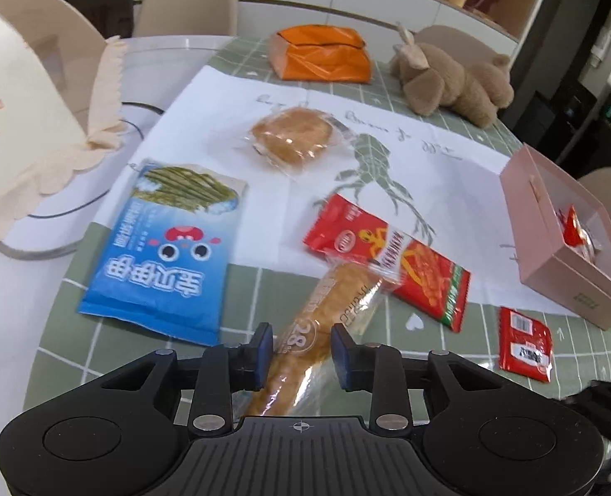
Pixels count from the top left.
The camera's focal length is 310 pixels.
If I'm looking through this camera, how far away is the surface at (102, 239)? approximately 7.3 inches
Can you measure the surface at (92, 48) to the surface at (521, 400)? approximately 27.2 inches
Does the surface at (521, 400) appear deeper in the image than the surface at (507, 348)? no
